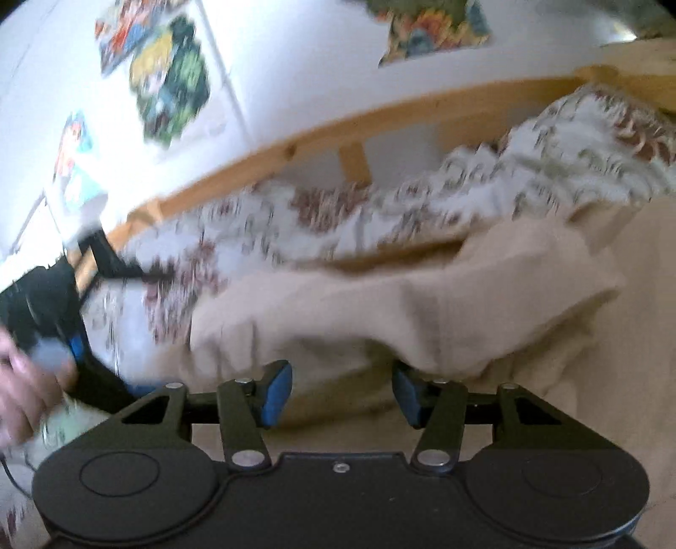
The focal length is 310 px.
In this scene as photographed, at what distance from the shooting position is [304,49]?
486 millimetres

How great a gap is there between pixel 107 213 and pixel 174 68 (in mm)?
507

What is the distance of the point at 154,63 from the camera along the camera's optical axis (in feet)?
1.715

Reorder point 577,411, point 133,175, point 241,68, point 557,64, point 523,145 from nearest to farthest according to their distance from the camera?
point 577,411
point 523,145
point 557,64
point 241,68
point 133,175

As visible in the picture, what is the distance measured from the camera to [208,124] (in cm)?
59.6

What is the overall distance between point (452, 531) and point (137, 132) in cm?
92.9

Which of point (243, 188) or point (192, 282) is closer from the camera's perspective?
point (192, 282)

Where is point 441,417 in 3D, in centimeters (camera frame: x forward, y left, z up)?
(7.2, -2.5, -3.1)

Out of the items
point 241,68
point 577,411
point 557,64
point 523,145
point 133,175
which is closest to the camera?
point 577,411

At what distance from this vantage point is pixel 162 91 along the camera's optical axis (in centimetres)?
56.1

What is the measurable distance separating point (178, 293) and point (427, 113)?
49.9 cm

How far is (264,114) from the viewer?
0.570 metres

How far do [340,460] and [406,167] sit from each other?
550 millimetres

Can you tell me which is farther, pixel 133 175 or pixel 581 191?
pixel 133 175

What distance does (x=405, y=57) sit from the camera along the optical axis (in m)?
0.466

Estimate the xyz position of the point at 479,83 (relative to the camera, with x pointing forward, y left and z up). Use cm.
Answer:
(46.0, -26.0, 39.3)

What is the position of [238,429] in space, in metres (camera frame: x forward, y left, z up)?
(0.066, 0.024, -0.032)

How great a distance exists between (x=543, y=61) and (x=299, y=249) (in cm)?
60.6

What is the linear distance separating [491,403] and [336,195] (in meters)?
0.501

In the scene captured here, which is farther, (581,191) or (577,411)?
(581,191)

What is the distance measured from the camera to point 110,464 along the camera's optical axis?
0.143 ft

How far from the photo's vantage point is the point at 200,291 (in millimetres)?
438

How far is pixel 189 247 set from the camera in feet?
1.596
